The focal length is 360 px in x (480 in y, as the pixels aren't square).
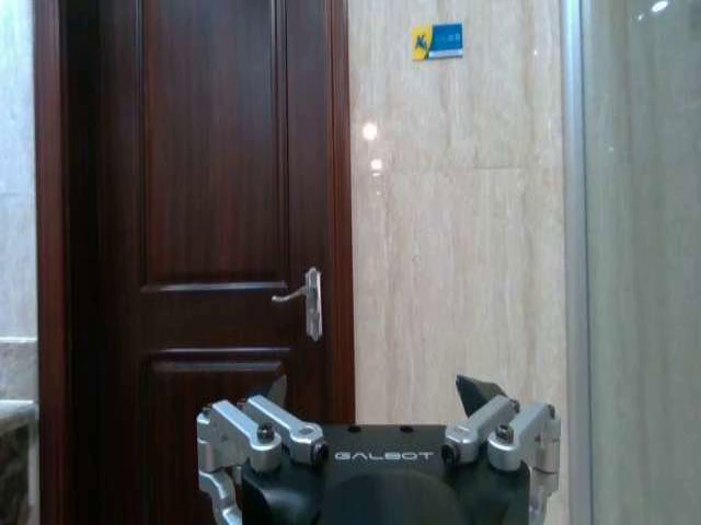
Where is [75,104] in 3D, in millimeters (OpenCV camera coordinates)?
(-762, -336, 974)

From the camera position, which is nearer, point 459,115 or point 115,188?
point 459,115

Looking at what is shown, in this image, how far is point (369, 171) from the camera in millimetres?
884

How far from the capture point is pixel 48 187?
94.2 centimetres

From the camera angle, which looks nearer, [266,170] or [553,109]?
[553,109]

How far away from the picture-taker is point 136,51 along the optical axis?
41.22 inches

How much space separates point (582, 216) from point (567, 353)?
0.237 meters

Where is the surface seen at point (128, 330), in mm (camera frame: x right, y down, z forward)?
(-649, 136, 1027)

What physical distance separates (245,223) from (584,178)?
2.795 feet

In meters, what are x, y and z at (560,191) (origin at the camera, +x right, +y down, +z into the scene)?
(0.490, -0.136, 0.843)

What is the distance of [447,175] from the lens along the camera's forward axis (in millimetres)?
867

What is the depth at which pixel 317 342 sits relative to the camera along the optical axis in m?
0.976

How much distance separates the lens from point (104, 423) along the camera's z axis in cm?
102.7

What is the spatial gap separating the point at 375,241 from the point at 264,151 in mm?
384

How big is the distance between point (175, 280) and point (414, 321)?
67.7 cm

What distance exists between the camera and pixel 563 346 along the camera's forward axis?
0.832 m

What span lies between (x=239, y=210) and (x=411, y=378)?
1.910 feet

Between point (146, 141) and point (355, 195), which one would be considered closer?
point (355, 195)

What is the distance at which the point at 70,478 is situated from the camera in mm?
938

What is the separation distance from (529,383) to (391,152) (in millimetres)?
528

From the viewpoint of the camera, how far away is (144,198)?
3.395ft
